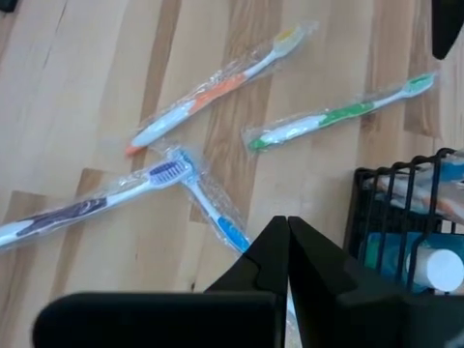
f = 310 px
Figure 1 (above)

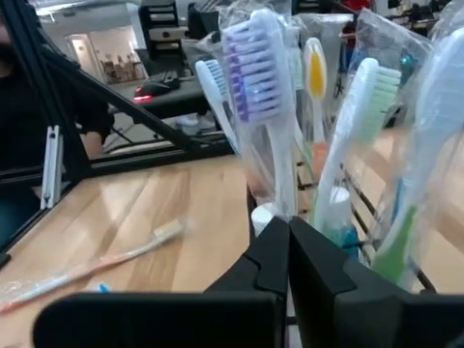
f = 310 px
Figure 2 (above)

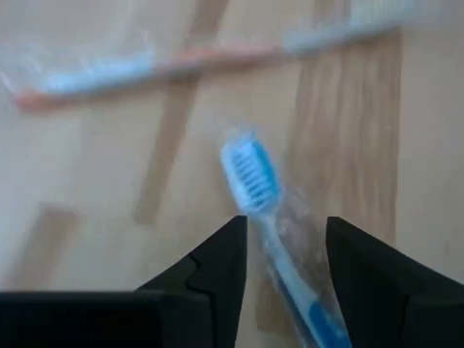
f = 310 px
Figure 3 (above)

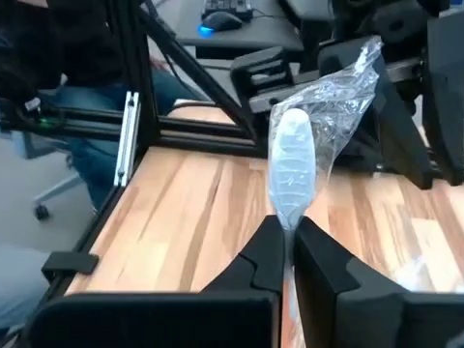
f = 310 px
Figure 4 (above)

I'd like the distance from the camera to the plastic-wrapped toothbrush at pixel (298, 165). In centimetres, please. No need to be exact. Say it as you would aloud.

Nine centimetres

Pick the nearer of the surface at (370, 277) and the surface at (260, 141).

The surface at (370, 277)

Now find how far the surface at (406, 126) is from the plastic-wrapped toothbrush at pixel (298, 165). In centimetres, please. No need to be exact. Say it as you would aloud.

Seven centimetres

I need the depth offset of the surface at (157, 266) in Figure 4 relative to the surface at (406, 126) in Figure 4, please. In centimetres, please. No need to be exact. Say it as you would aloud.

Twenty-eight centimetres

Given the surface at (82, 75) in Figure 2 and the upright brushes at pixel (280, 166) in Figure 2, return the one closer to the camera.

The upright brushes at pixel (280, 166) in Figure 2

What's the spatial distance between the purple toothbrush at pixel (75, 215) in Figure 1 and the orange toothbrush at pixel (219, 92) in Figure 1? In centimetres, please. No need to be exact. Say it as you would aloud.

Fourteen centimetres

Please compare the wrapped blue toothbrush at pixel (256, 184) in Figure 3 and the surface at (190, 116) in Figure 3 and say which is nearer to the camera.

The wrapped blue toothbrush at pixel (256, 184) in Figure 3

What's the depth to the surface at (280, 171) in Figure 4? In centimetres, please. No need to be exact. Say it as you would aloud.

Nine centimetres

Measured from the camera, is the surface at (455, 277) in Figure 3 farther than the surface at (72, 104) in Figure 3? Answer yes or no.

No

